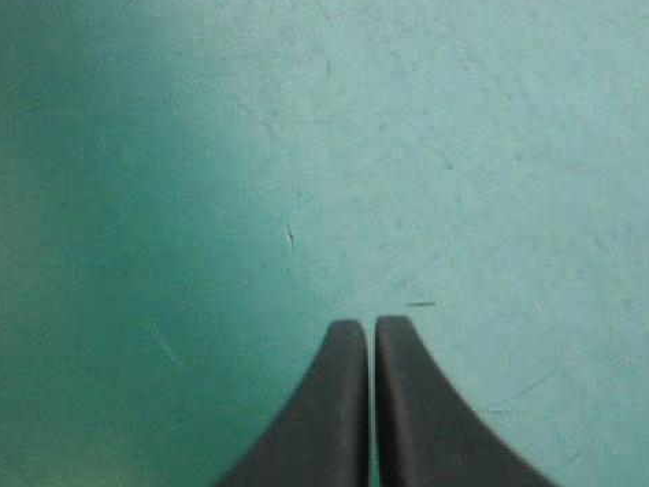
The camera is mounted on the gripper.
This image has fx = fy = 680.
What's the distance to the surface at (459, 354) from the camera position? Report lengths in inches. Number only.
=> 8.8
Checking: how far is the surface at (382, 89) from my camera right now? Report lengths in inches. Number only.
=> 10.0
I'd like the distance from the camera to the surface at (405, 84). Report lengths in inches. Number only.
=> 10.0
The surface at (281, 260) — depth? Report lengths in inches. Number only.
=> 9.3
Check whether the surface at (263, 275) lies at a greater depth than the surface at (385, 374).
=> yes
